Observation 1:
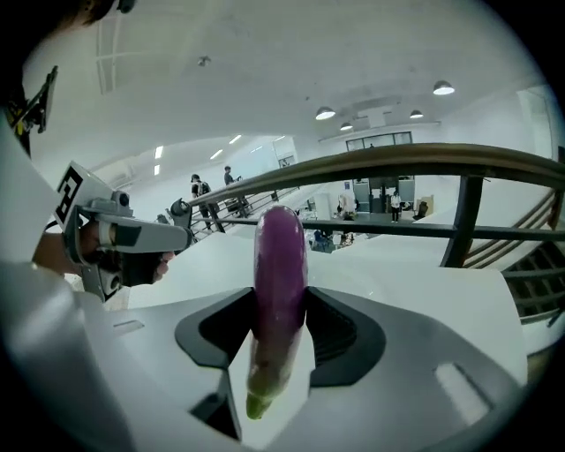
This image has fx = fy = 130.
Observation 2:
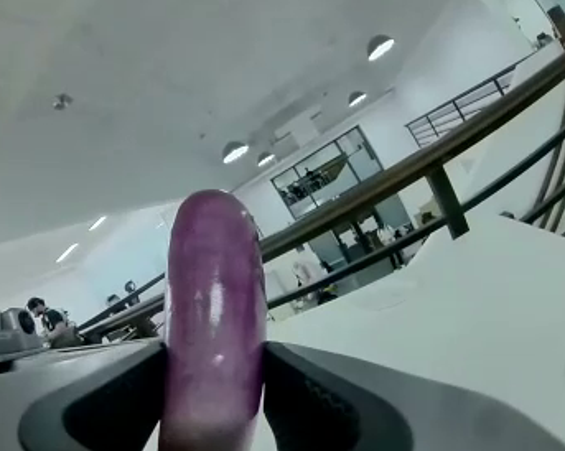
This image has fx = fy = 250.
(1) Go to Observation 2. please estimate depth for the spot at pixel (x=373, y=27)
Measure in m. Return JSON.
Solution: {"estimate_m": 4.737}
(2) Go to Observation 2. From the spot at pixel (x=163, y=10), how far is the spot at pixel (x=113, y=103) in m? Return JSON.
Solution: {"estimate_m": 1.336}
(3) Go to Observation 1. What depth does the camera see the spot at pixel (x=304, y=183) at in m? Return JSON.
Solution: {"estimate_m": 0.434}
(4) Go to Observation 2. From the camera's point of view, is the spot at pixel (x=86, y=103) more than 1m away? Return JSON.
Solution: {"estimate": true}
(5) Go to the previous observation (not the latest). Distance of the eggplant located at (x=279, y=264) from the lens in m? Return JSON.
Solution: {"estimate_m": 0.097}
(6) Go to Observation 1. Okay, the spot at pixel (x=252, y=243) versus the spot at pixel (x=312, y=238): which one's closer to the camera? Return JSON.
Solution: {"estimate": "spot at pixel (x=252, y=243)"}
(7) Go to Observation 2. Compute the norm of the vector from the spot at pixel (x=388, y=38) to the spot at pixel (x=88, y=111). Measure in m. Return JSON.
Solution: {"estimate_m": 4.786}
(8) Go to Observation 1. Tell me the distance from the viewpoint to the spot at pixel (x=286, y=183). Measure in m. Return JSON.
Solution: {"estimate_m": 0.471}
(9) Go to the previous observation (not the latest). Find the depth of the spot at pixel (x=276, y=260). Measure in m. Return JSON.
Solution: {"estimate_m": 0.098}
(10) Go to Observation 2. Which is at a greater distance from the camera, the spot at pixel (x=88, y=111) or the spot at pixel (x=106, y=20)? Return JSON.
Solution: {"estimate": "spot at pixel (x=88, y=111)"}
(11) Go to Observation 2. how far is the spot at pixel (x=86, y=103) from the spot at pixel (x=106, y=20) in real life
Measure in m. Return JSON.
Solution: {"estimate_m": 1.041}
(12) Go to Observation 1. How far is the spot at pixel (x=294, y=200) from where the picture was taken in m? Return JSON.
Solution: {"estimate_m": 4.706}
